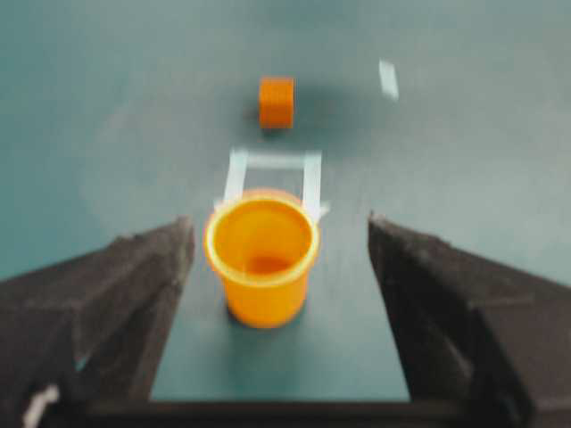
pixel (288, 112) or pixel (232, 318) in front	pixel (232, 318)
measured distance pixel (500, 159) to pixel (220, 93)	9 inches
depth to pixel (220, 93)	19 inches
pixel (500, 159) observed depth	17 inches
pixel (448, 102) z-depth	19 inches
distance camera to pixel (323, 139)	17 inches
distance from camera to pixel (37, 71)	20 inches
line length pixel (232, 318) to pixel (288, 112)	7 inches
